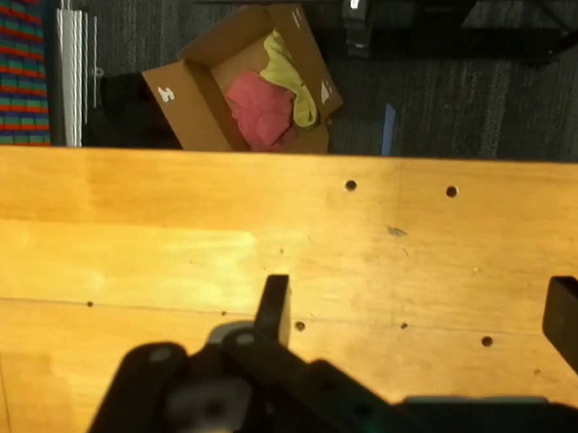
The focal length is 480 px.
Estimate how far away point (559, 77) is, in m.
1.244
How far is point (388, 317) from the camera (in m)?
0.415
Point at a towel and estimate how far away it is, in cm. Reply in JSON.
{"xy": [279, 73], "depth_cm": 126.6}
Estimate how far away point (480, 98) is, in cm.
127.4
